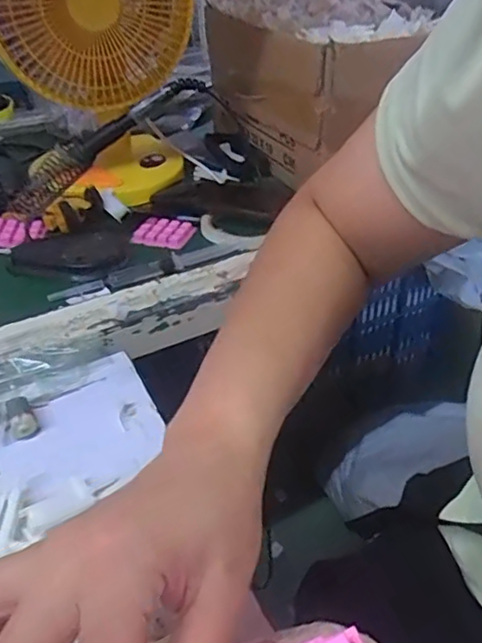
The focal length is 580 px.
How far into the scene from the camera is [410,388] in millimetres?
1361

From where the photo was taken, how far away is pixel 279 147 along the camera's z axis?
2.338 ft

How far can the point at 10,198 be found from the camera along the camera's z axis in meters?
0.673

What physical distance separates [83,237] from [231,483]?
0.430 meters

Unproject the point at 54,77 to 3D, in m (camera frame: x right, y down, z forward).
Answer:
(-0.197, -0.258, 0.606)

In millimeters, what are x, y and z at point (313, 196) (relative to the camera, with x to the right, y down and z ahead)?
(50, -86, 395)

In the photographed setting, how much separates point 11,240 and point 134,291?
0.586 feet

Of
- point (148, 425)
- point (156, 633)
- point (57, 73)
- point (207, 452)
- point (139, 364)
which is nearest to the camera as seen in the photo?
point (156, 633)

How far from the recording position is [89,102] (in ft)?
2.150

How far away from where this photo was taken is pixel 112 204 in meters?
0.668

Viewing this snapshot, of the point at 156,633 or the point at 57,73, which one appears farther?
the point at 57,73

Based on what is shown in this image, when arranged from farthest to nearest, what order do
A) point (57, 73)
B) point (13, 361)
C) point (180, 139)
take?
1. point (180, 139)
2. point (57, 73)
3. point (13, 361)

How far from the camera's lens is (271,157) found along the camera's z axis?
73.2 centimetres

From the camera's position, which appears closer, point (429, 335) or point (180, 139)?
point (180, 139)

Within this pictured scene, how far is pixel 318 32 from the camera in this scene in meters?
0.652

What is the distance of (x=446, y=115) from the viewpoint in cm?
25.4

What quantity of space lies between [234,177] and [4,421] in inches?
17.12

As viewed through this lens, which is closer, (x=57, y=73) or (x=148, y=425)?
(x=148, y=425)

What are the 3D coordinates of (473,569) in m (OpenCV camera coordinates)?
(0.145, 0.153, 0.368)

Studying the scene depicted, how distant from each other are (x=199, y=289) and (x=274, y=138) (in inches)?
10.95

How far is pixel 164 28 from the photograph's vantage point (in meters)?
0.651

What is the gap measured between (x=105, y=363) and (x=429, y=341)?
3.309ft

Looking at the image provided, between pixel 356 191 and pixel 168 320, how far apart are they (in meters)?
0.235
